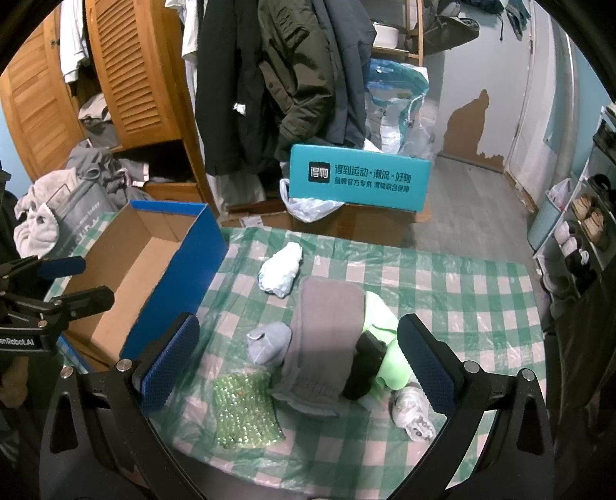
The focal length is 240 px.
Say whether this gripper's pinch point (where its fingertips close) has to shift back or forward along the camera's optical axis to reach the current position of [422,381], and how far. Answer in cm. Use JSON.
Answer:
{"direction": "back", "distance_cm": 5.7}

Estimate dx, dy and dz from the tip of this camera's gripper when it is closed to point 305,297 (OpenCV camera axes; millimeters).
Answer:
(10, 35, 215)

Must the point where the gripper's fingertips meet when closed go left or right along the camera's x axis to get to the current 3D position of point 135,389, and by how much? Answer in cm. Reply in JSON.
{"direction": "left", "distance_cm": 5.4}

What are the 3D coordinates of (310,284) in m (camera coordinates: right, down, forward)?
(0.019, 0.054, 0.360)

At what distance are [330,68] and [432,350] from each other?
537 millimetres

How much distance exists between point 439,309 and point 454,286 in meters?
0.055

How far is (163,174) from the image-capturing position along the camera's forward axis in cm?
101.7

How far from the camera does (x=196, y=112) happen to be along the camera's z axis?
564mm

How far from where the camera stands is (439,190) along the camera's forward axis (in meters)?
1.123

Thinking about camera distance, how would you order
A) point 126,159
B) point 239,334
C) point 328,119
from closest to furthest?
point 239,334
point 328,119
point 126,159

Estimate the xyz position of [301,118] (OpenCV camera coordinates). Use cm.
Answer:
(0.7, -30.0, 48.8)

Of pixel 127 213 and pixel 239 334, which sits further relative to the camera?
pixel 127 213

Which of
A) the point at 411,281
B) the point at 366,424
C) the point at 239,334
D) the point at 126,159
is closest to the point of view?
the point at 366,424

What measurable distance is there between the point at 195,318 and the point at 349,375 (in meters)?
0.224

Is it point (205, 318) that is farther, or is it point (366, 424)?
point (205, 318)

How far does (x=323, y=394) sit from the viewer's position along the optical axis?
0.231 meters

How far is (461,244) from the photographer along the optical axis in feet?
2.828

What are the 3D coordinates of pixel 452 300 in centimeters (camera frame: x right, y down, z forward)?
(26.0, 8.6, 33.2)

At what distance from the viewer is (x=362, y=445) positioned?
0.695 feet

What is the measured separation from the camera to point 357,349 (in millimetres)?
273

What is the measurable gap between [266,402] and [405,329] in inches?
9.56

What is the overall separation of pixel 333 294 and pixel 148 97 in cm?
87.4

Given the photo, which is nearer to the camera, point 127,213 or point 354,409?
point 354,409

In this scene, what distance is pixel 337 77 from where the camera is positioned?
0.426 meters

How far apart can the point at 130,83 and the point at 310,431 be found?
1.091 meters

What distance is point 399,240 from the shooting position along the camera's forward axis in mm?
695

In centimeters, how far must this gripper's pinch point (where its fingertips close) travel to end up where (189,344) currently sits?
6.3
